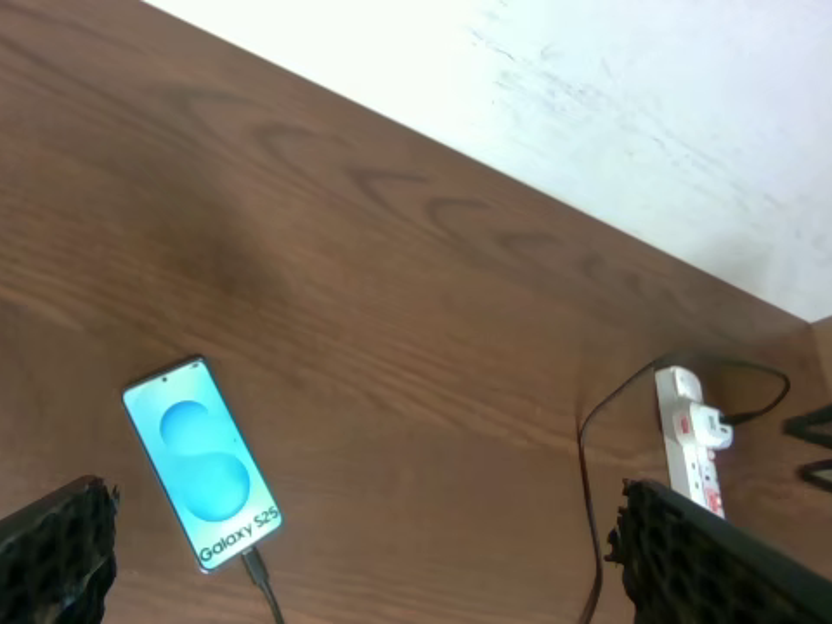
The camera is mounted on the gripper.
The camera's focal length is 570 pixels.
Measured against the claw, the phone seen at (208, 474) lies left.
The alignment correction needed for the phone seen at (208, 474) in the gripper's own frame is 4.6 inches to the left and 8.7 inches down.
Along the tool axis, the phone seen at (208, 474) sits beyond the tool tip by 10.0 inches.
